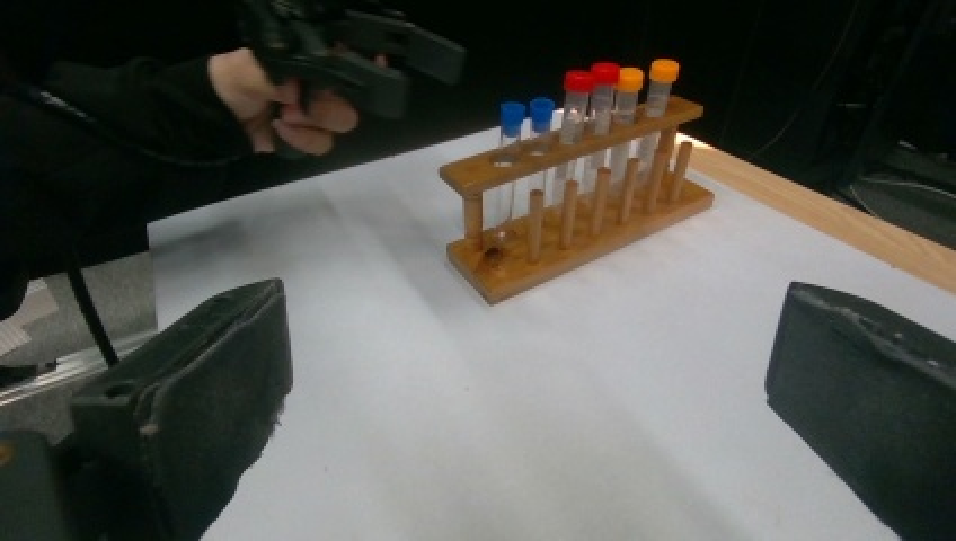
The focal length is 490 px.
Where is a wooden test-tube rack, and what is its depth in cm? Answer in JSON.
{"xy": [569, 231], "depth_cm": 37.0}
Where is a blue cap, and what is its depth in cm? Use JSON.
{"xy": [508, 125], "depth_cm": 34.7}
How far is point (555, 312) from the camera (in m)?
0.350
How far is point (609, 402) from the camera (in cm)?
28.9
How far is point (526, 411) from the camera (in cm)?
28.7
